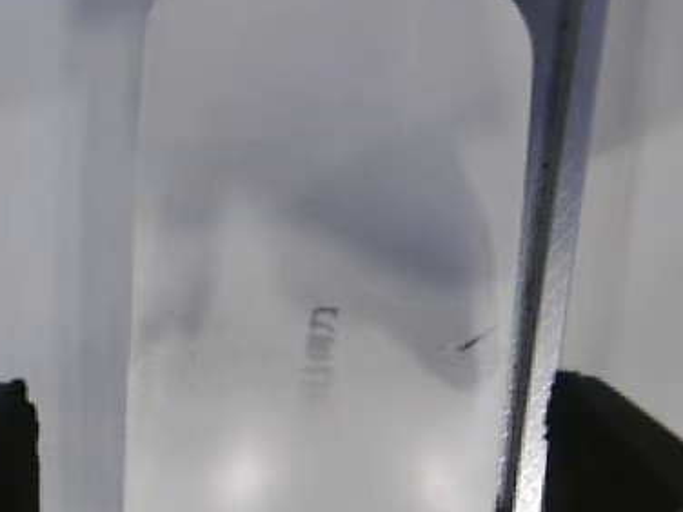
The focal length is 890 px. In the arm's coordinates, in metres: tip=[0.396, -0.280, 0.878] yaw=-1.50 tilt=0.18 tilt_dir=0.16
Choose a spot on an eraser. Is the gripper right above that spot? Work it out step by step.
Eraser: pixel (329, 264)
Going straight down, the gripper lands at: (285, 371)
Error right in the image ≈ 0.007 m
Error up in the image ≈ 0.018 m
Image right, in the arm's axes = (cos(yaw), sin(yaw)) = (cos(-1.50), sin(-1.50)) = (0.071, -0.997)
Image up, in the arm's axes = (-sin(yaw), cos(yaw)) = (0.997, 0.071)
Move = error right * image right + error up * image up = 0.007 * (0.071, -0.997) + 0.018 * (0.997, 0.071) = (0.018, -0.006) m
Goal = tip + move = (0.396, -0.280) + (0.018, -0.006) = (0.414, -0.286) m
Distance to move = sqrt(0.018^2 + (-0.006)^2) = 0.019 m
Lined up (within 0.02 m)? 0.019 < 0.02, so yes
